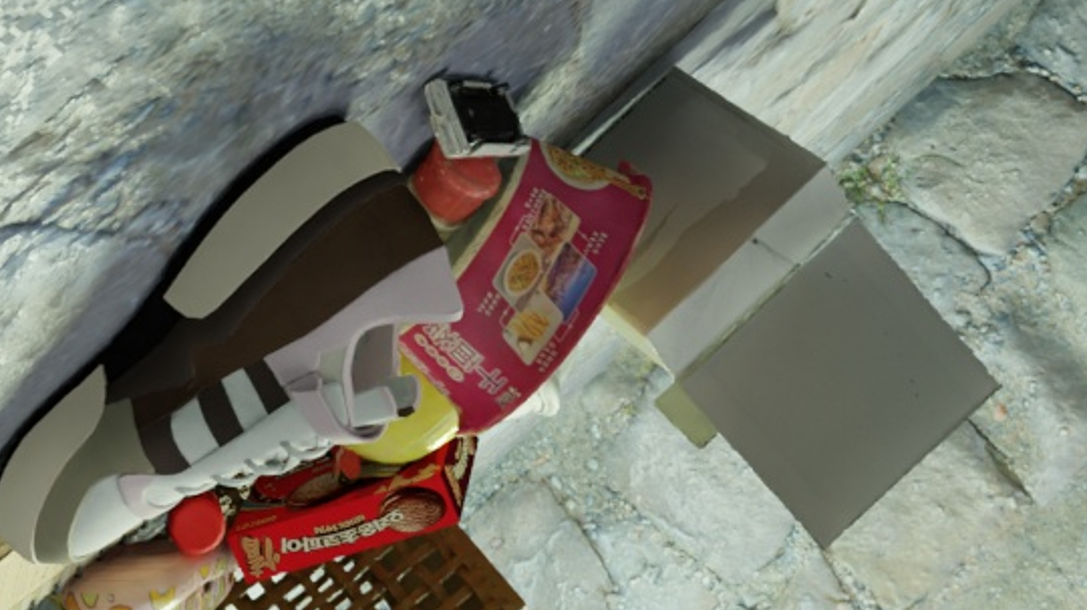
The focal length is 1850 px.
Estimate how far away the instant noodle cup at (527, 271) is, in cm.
104.6
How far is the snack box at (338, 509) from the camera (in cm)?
126.3
